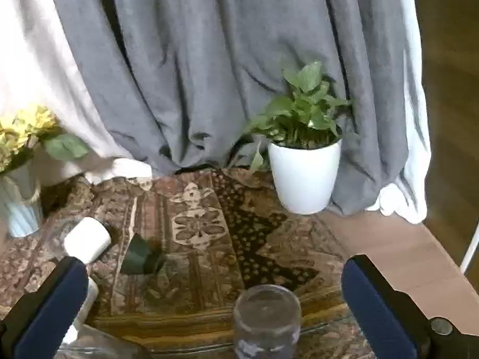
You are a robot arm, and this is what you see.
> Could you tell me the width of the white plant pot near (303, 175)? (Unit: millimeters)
I'd put it at 119 mm.
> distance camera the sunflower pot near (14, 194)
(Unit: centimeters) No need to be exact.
Around 56 cm.
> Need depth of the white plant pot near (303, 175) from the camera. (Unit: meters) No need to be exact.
Looks like 0.55 m.
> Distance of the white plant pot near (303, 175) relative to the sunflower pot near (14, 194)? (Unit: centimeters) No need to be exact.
Around 57 cm, point to point.
